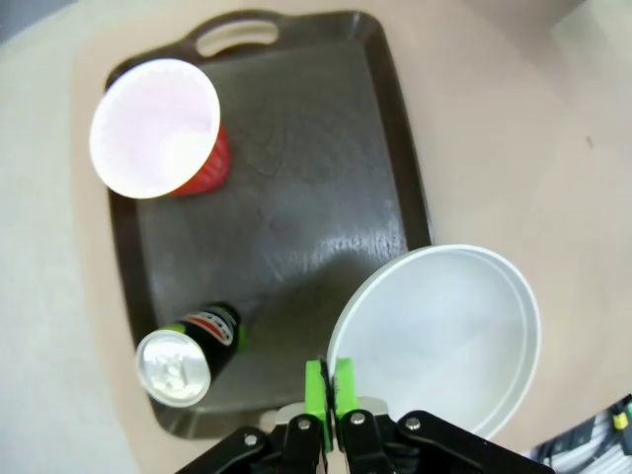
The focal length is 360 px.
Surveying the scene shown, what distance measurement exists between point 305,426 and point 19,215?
1.246 feet

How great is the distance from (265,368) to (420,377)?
185 millimetres

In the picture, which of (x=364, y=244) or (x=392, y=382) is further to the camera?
(x=364, y=244)

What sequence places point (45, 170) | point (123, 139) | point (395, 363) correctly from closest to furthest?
point (395, 363) → point (123, 139) → point (45, 170)

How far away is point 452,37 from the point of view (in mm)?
331

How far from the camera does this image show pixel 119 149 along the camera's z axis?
21.3cm

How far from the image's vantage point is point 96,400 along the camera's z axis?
30.8 cm

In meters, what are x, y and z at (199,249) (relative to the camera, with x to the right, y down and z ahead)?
(-0.098, 0.004, 0.315)

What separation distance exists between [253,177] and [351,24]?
0.181 meters

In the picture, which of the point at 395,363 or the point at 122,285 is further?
the point at 122,285

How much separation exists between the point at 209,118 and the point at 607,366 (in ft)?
1.866

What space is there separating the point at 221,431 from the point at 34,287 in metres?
0.247

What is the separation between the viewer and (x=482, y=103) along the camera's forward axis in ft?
1.099

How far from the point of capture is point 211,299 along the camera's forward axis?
1.036 feet

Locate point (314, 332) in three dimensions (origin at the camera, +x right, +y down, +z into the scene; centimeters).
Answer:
(0.6, 8.0, 32.0)

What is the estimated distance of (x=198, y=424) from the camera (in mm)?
314

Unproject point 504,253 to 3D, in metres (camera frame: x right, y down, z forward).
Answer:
(0.205, 0.009, 0.337)

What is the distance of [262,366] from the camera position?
1.045 ft

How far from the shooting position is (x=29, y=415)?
0.297m

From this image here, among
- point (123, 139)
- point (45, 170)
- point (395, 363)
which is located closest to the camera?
point (395, 363)

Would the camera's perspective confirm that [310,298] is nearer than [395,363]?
No

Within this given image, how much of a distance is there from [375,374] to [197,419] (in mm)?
235

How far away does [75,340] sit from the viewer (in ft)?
1.004
